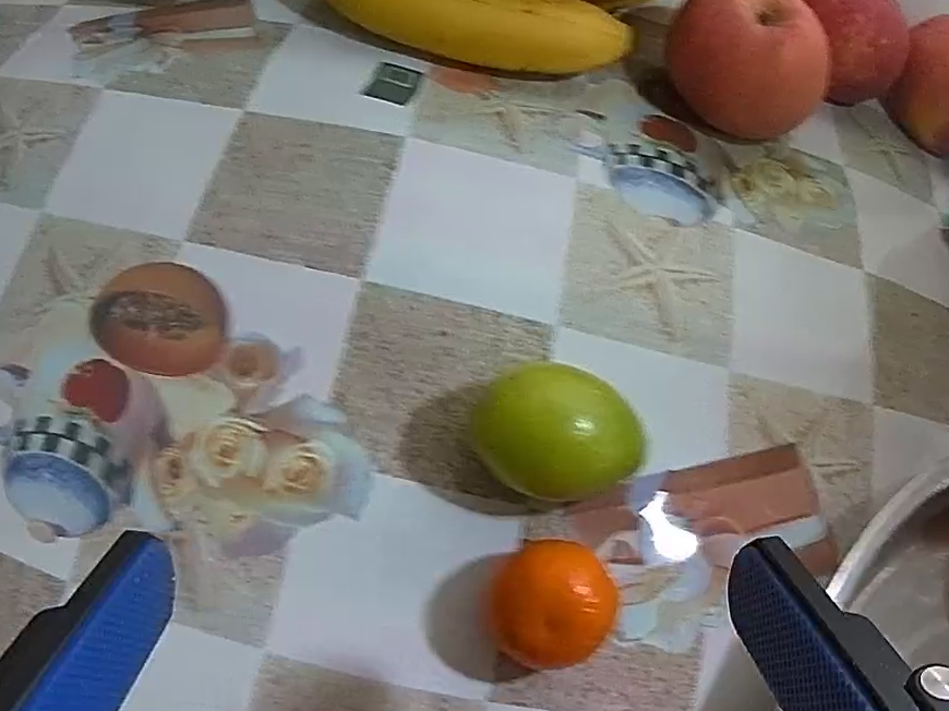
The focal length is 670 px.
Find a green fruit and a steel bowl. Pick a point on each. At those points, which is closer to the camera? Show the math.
Green fruit: pixel (552, 431), depth ≈ 17.7 cm
Steel bowl: pixel (915, 569), depth ≈ 19.8 cm
Compare the depths: 17.7 < 19.8
Closer to the camera: green fruit
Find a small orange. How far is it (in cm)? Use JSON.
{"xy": [552, 599], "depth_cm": 16.2}
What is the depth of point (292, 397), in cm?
20.8
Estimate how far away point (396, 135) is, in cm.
24.7
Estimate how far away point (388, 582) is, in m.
0.188
